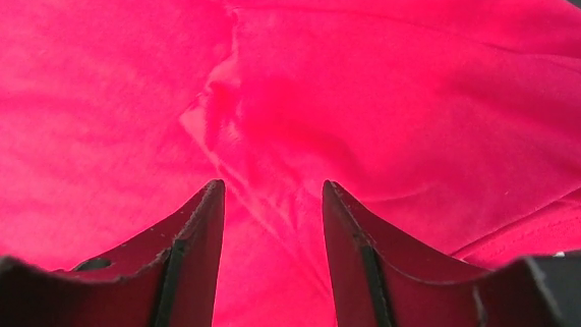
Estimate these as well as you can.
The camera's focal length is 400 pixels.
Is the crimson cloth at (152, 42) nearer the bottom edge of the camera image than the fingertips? No.
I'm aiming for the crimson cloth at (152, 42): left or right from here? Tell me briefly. Pretty sure it's left.
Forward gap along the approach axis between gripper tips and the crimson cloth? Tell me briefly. 0.096 meters along the approach axis.
